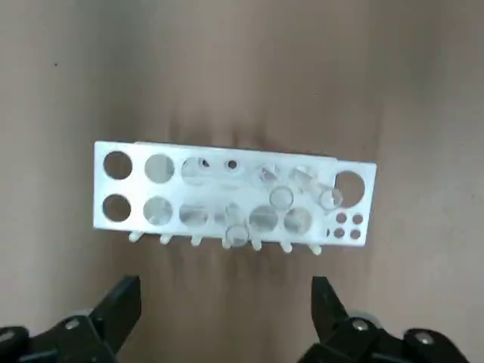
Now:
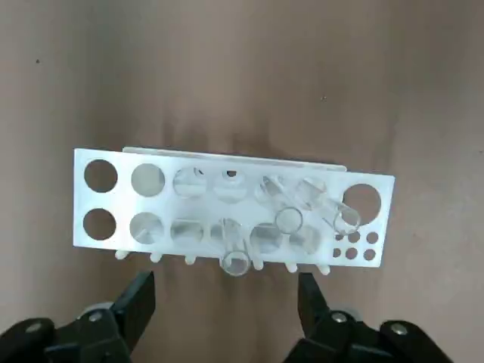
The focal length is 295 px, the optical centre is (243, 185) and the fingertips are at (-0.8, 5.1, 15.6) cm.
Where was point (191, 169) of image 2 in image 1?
[197, 159]
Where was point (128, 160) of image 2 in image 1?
[141, 151]
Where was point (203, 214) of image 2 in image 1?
[207, 199]
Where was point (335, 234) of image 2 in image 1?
[324, 215]
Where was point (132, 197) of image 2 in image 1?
[145, 184]
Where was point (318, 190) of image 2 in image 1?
[310, 177]
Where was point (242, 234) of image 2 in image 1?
[242, 214]
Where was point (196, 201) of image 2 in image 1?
[201, 187]
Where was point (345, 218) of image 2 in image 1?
[333, 199]
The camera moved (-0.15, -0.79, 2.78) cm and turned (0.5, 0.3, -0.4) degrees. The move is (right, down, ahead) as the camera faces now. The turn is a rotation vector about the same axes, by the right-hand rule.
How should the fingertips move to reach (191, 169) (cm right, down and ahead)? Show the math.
In image 1: (197, 159)
Lens distortion: small
Corrected for the turn = (197, 159) rotated by (-0.5, -0.3, 0.4) degrees = (196, 161)
Disparity in y = 161 - 169 = -8 px, too small to triangulate
Estimated depth ≈ 20.2 cm
Right of the camera = (x - centre x) × depth / focal length = (191 - 243) × 20.2 / 295 = -3.6 cm
Down from the camera = (y - centre y) × depth / focal length = (169 - 185) × 20.2 / 295 = -1.1 cm
Offset = (right, down, depth) - fingertips = (-3.6, -1.1, 20.2) - (-0.8, 5.1, 15.6) = (-2.8, -6.2, 4.6) cm
Between the fingers? no
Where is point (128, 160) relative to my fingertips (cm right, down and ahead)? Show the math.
In image 1: (141, 151)
Lens distortion: small
Corrected for the turn = (141, 151) rotated by (-0.5, -0.3, 0.4) degrees = (140, 153)
Disparity in x = 140 - 128 = 12 px
Pixels from centre = 140 - 243 = -103 px
Depth = (focal length × move right - pixels from centre × move ahead) / disparity = (295 × (-0.15) - (-103) × 2.78) / 12 = (-44.25 - (-286.34)) / 12 = 242.09 / 12 = 20.2 cm
Right of the camera = (x - centre x) × depth / focal length = (128 - 243) × 20.2 / 295 = -7.9 cm
Down from the camera = (y - centre y) × depth / focal length = (160 - 185) × 20.2 / 295 = -1.7 cm
Offset = (right, down, depth) - fingertips = (-7.9, -1.7, 20.2) - (-0.8, 5.1, 15.6) = (-7.1, -6.8, 4.6) cm
Between the fingers? no
